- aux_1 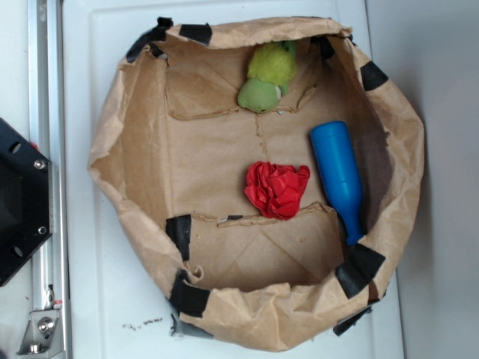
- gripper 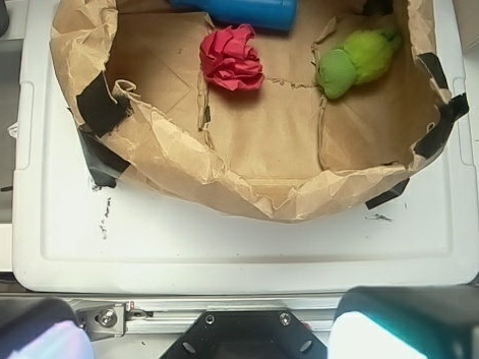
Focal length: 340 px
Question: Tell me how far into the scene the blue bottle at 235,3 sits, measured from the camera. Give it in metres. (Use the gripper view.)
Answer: 0.292 metres

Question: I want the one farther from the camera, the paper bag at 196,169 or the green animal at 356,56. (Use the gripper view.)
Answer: the green animal

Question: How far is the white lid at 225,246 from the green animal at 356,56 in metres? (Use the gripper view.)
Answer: 0.190 metres

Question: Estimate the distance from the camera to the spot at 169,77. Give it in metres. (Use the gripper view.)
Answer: 0.302 metres

